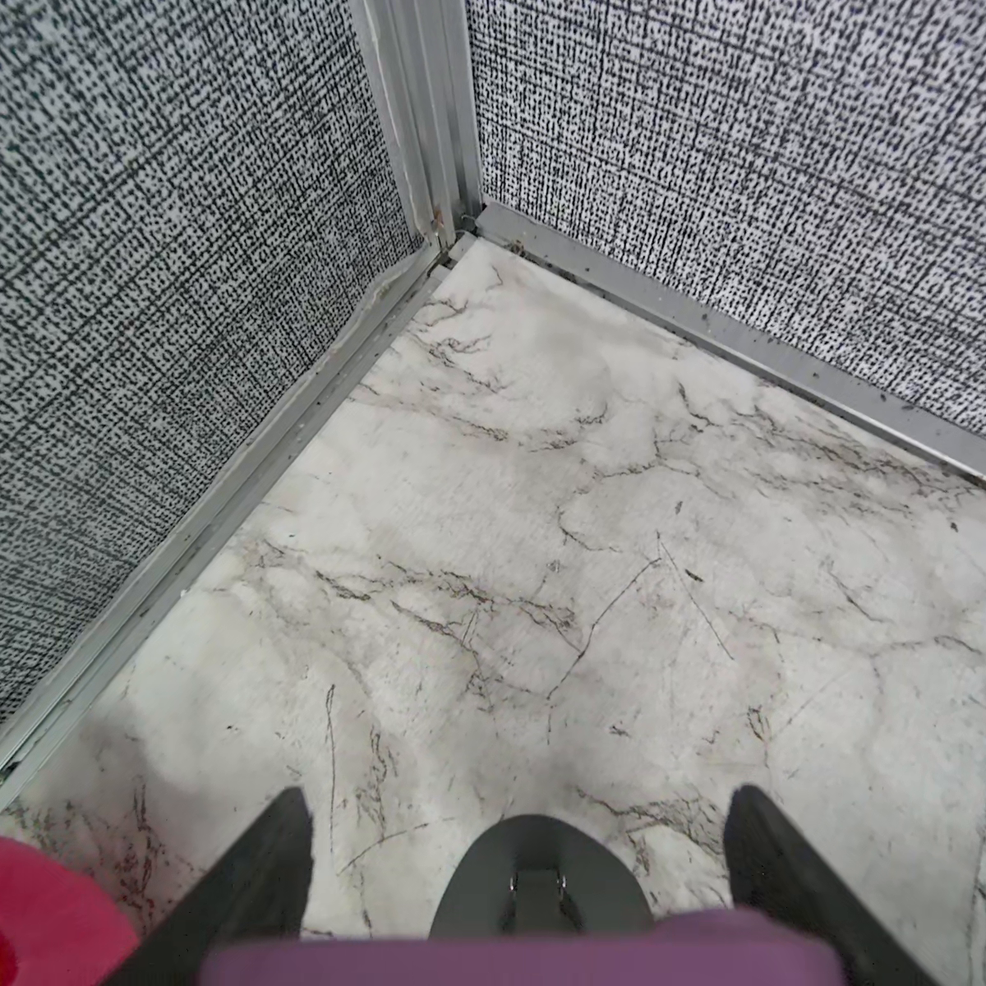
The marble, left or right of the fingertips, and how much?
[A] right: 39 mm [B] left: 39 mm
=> A
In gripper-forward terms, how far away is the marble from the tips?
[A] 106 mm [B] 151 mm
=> B
